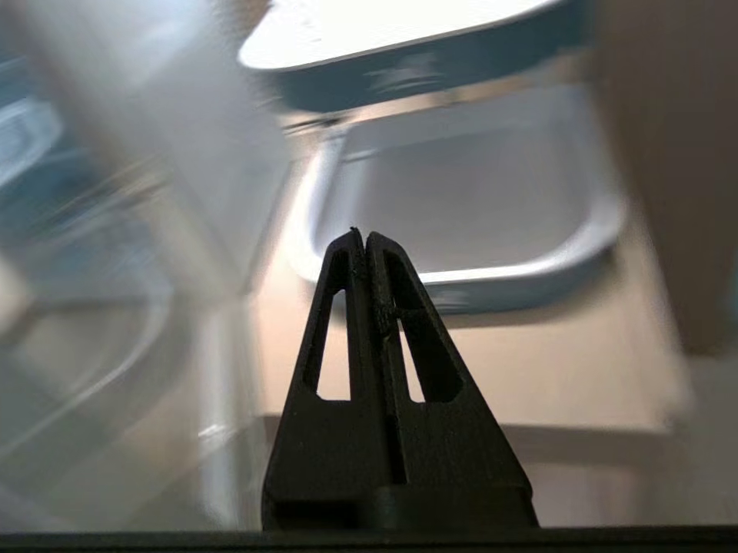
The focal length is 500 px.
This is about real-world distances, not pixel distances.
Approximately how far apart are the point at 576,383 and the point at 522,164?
0.338m

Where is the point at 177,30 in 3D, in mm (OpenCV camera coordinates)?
(-247, -318, 628)

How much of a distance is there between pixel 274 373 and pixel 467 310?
0.230 meters

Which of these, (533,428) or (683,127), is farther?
(683,127)

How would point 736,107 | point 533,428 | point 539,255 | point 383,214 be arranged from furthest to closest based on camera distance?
point 736,107
point 383,214
point 539,255
point 533,428

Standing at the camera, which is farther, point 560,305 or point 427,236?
point 427,236

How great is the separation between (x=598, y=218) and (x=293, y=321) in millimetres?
361

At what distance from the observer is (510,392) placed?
48.1 centimetres

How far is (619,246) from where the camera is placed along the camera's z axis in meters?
0.529

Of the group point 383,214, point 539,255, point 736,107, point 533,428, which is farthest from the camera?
point 736,107

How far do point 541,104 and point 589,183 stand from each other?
204 millimetres

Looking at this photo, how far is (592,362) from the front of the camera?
0.481 metres

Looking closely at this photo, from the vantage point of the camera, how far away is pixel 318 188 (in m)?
0.733

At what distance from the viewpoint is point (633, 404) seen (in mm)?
443

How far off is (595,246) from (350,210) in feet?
1.155

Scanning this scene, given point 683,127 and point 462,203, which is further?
point 683,127

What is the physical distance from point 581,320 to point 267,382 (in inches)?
13.38

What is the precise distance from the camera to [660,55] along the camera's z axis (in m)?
0.877

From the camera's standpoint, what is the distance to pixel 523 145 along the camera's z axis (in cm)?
72.2

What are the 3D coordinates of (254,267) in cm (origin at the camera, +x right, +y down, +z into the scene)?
(-16.7, -1.3, 71.5)

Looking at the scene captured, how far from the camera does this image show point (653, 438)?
0.419 metres

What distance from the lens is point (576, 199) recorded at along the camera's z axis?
0.615 metres

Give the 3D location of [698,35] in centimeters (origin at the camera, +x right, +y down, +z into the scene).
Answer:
(52.4, -38.6, 85.3)
